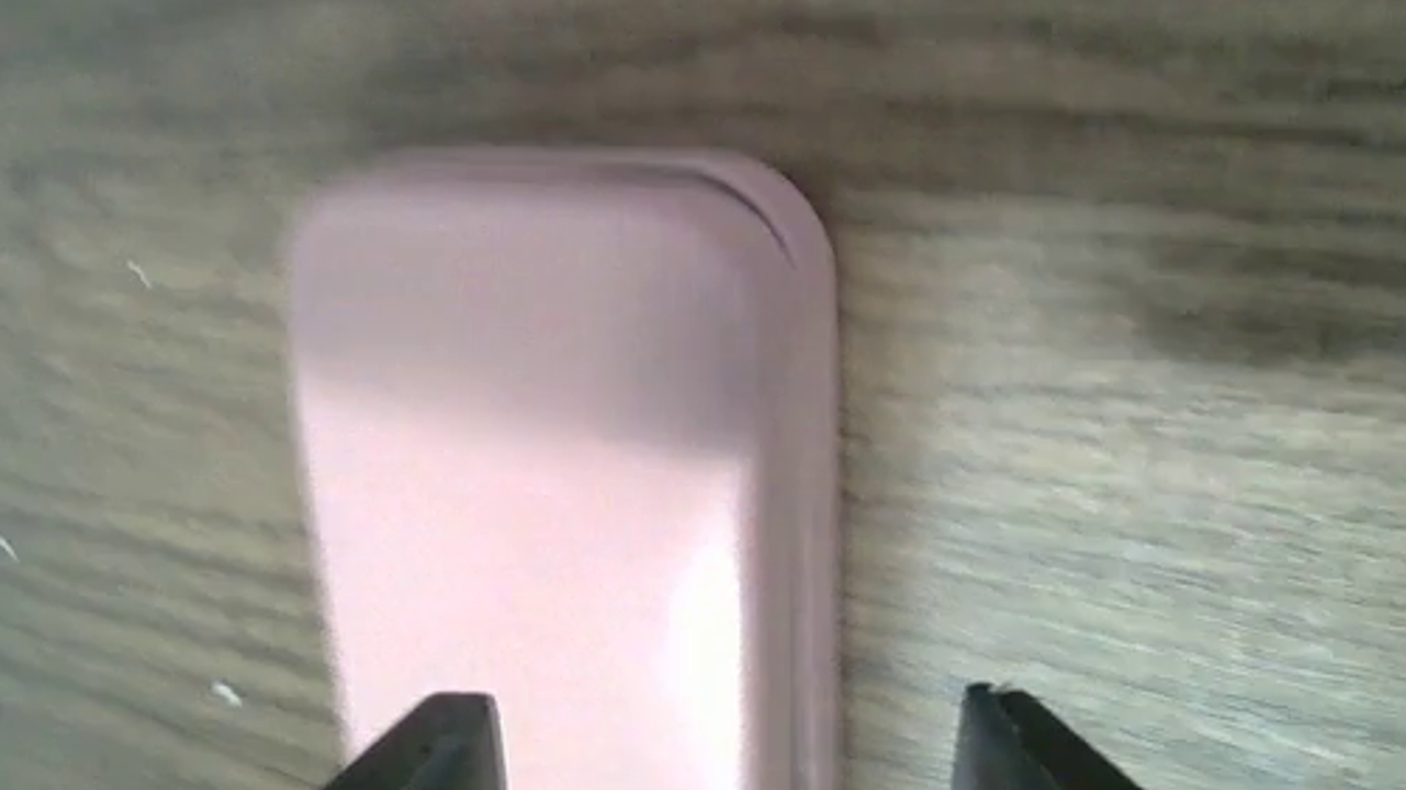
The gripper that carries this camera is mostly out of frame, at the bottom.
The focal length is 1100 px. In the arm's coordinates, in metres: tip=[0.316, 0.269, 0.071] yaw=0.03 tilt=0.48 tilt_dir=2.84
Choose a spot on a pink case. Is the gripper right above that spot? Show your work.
Pink case: at (566, 358)
Spot straight below the gripper: (918, 509)
Gap right in the picture: about -0.032 m
Gap up in the picture: about 0.026 m
Picture right, in the arm's axes = (cos(yaw), sin(yaw)) = (cos(0.03), sin(0.03)) = (1.000, 0.030)
Picture up, in the arm's axes = (-sin(yaw), cos(yaw)) = (-0.030, 1.000)
Move = gap right * picture right + gap up * picture up = -0.032 * (1.000, 0.030) + 0.026 * (-0.030, 1.000) = (-0.033, 0.025) m
Target = tip + move = (0.316, 0.269) + (-0.033, 0.025) = (0.283, 0.294) m
Length of the move = sqrt((-0.033)^2 + 0.025^2) = 0.041 m
Lined up (within 0.02 m)? 0.041 >= 0.02, so no
